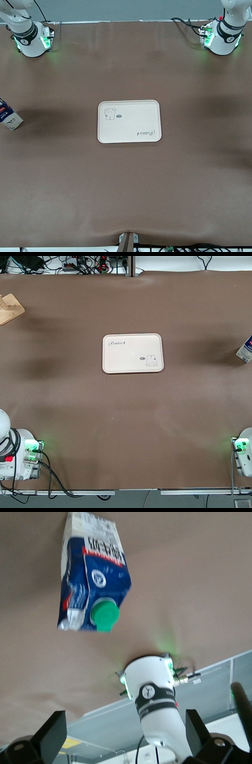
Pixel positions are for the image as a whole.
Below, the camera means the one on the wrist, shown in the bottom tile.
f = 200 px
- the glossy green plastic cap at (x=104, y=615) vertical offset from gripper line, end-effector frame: up by 8 cm
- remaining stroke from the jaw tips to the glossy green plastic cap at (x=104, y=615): 7 cm
